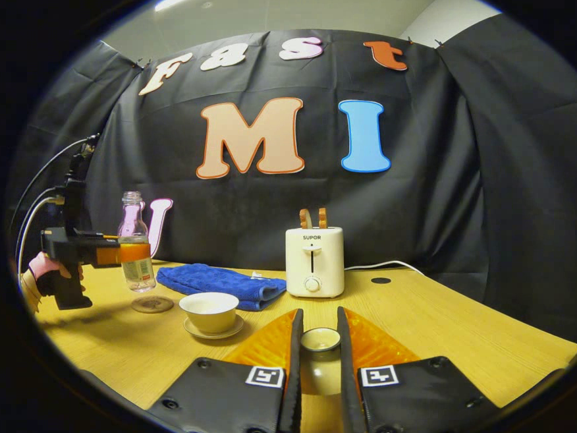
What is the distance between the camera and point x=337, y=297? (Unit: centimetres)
43.4 centimetres
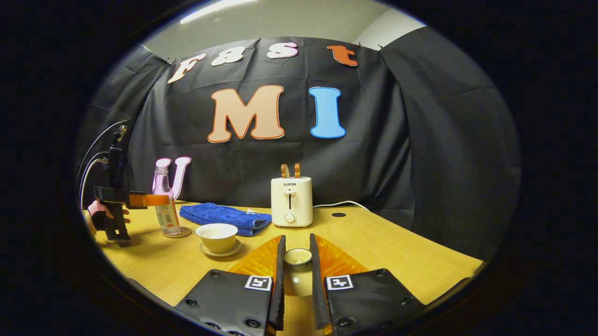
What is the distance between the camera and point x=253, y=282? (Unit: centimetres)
5.8 centimetres
